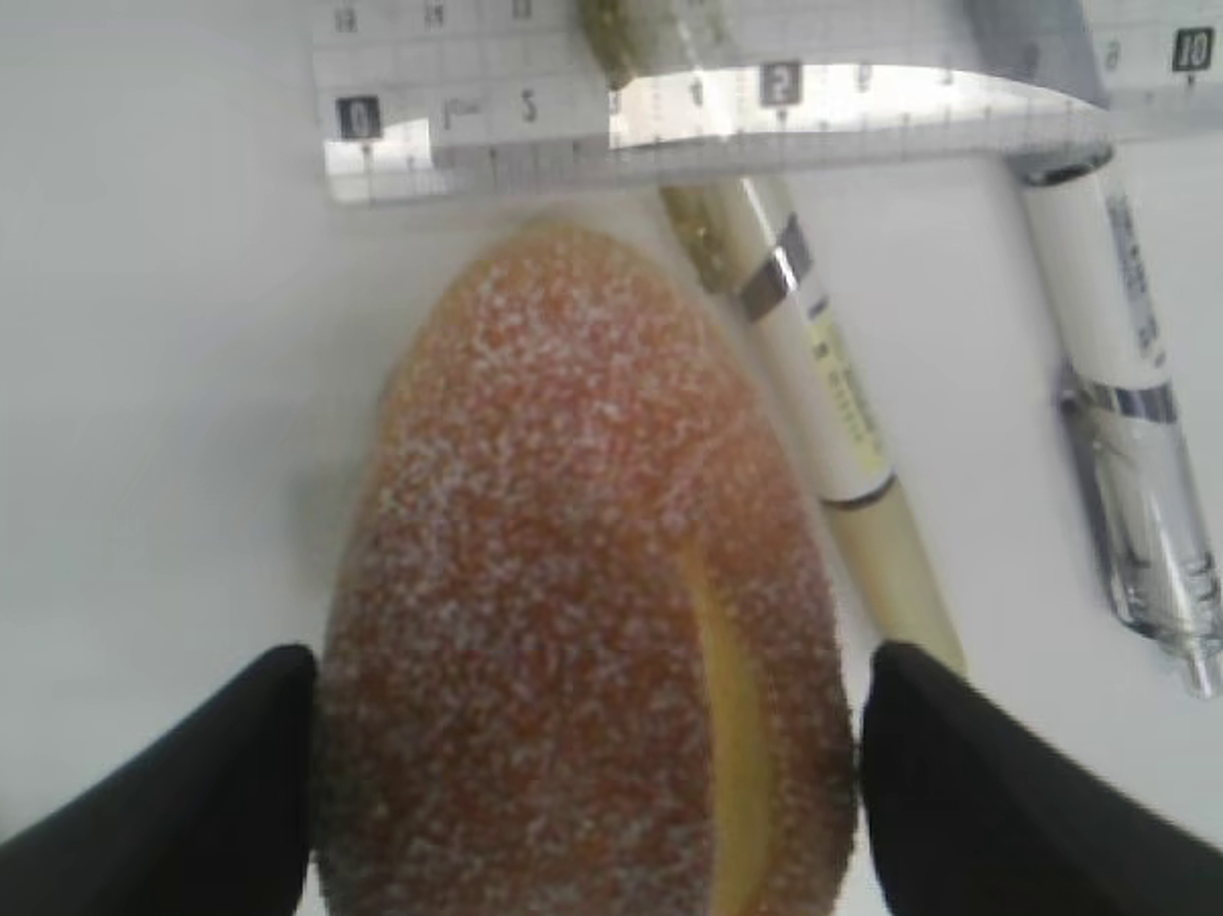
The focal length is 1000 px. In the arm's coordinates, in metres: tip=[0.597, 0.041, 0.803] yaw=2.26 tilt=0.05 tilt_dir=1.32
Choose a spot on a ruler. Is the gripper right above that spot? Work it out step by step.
Ruler: at (736, 112)
Where the gripper would land: (593, 718)
Offset right in the image: about 0.018 m
Offset up in the image: about 0.067 m
Image right, in the arm's axes = (cos(yaw), sin(yaw)) = (cos(2.26), sin(2.26)) = (-0.636, 0.772)
Image up, in the arm's axes = (-sin(yaw), cos(yaw)) = (-0.772, -0.636)
Move = offset right * image right + offset up * image up = 0.018 * (-0.636, 0.772) + 0.067 * (-0.772, -0.636) = (-0.063, -0.029) m
New position = tip + move = (0.597, 0.041) + (-0.063, -0.029) = (0.534, 0.012) m
Distance to move = sqrt((-0.063)^2 + (-0.029)^2) = 0.069 m
Lined up (within 0.02 m)? 0.069 >= 0.02, so no
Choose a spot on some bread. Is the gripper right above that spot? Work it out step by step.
Bread: at (584, 612)
Where the gripper would land: (593, 718)
Offset right in the image: about -0.003 m
Offset up in the image: about 0.027 m
Image right, in the arm's axes = (cos(yaw), sin(yaw)) = (cos(2.26), sin(2.26)) = (-0.636, 0.772)
Image up, in the arm's axes = (-sin(yaw), cos(yaw)) = (-0.772, -0.636)
Move = offset right * image right + offset up * image up = -0.003 * (-0.636, 0.772) + 0.027 * (-0.772, -0.636) = (-0.019, -0.019) m
New position = tip + move = (0.597, 0.041) + (-0.019, -0.019) = (0.578, 0.022) m
Distance to move = sqrt((-0.019)^2 + (-0.019)^2) = 0.027 m
Lined up (within 0.02 m)? 0.027 >= 0.02, so no
